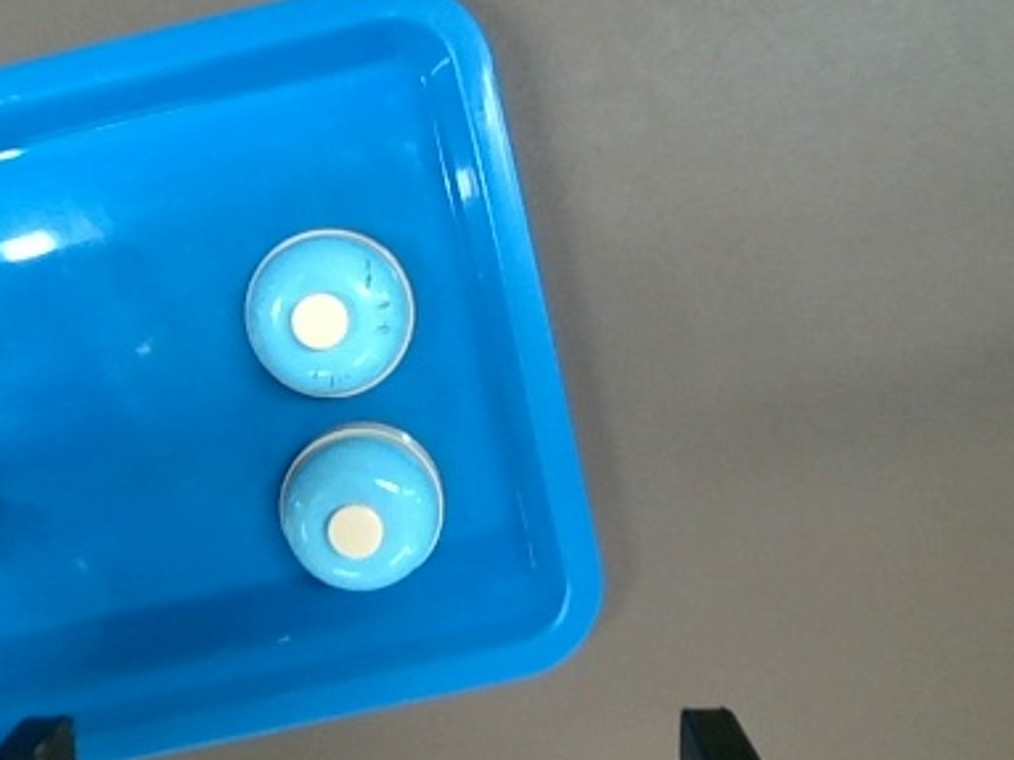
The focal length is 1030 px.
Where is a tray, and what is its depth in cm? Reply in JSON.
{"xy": [78, 207], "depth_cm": 39.8}
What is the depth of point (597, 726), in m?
0.428
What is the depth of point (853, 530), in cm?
41.7
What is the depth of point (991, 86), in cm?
39.5
